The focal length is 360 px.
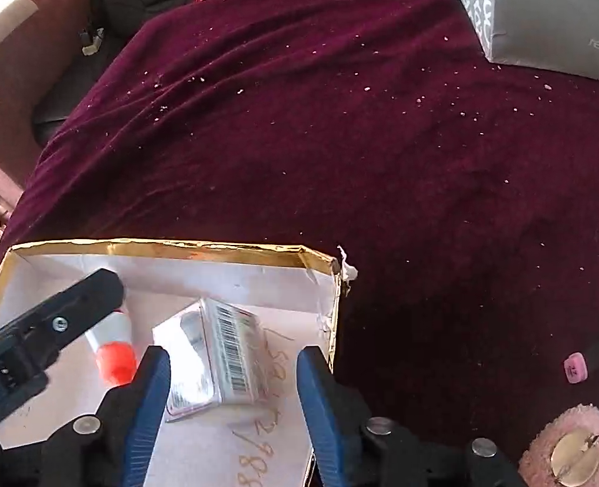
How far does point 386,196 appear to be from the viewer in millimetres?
194

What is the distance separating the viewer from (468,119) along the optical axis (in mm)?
211

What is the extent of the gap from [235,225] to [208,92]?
0.458 ft

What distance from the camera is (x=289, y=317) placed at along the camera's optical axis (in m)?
0.171

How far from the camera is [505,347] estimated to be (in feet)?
0.462

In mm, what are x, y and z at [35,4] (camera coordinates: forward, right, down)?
(866, -921, -943)

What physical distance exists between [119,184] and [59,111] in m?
1.019

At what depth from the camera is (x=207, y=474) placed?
0.138m

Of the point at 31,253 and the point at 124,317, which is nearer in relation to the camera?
the point at 124,317

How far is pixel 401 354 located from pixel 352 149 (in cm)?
12.5

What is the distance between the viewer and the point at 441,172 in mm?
194

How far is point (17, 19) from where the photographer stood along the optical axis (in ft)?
2.651

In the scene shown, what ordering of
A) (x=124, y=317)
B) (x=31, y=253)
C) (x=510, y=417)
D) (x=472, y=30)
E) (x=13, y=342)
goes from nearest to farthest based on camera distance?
(x=13, y=342), (x=510, y=417), (x=124, y=317), (x=31, y=253), (x=472, y=30)

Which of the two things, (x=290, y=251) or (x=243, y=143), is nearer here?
(x=290, y=251)

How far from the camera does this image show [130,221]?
9.12 inches

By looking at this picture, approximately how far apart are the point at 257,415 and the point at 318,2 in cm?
39.0

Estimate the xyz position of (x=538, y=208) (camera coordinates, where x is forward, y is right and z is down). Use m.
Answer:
(0.169, 0.134, -0.021)

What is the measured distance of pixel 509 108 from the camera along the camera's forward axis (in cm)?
20.8

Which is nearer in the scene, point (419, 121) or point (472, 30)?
point (419, 121)

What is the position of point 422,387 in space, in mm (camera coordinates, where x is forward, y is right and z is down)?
(142, 55, 60)

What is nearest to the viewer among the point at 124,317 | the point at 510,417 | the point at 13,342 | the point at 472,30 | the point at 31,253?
the point at 13,342

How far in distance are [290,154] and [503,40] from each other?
0.626 feet

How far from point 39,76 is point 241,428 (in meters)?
1.382
